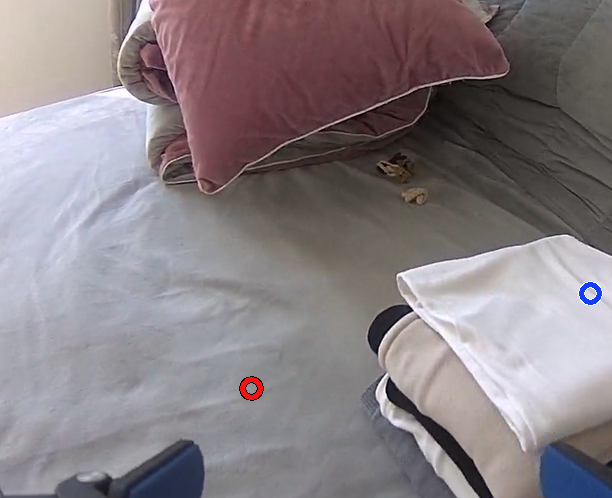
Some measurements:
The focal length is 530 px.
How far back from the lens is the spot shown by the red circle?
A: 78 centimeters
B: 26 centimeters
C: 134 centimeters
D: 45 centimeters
D: 45 centimeters
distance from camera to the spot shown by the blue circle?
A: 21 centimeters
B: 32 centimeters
B: 32 centimeters
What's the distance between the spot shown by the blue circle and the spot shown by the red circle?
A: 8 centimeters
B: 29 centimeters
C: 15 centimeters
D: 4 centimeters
B: 29 centimeters
